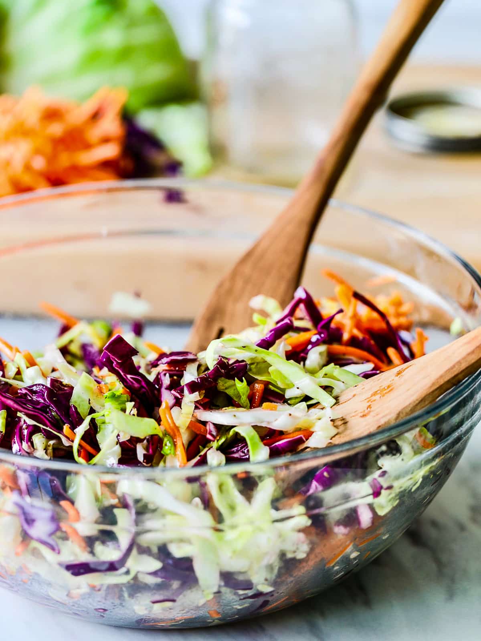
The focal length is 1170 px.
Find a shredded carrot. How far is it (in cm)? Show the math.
Pixel: (173, 433)
Edges: (162, 402), (184, 464)
Apparent size = sqrt((184 - 162)^2 + (464 - 402)^2) = 66 px
True size: about 3.2 cm
Depth = focal length * true size / apparent size = 1170 * 3.2 / 66 = 56.7 cm
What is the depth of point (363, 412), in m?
0.56
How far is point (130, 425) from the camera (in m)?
0.56
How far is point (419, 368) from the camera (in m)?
0.56
